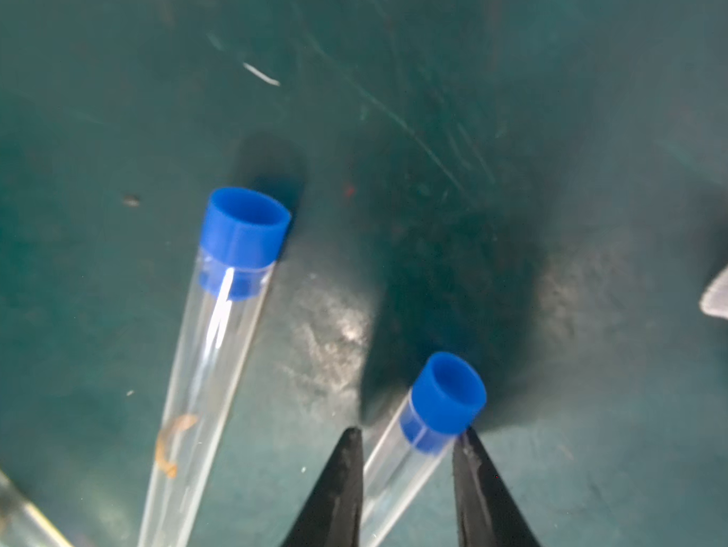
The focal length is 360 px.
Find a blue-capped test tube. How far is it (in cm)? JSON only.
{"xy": [446, 398], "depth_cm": 7.9}
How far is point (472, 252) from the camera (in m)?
0.082
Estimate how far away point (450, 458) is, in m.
0.103
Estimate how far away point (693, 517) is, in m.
0.105
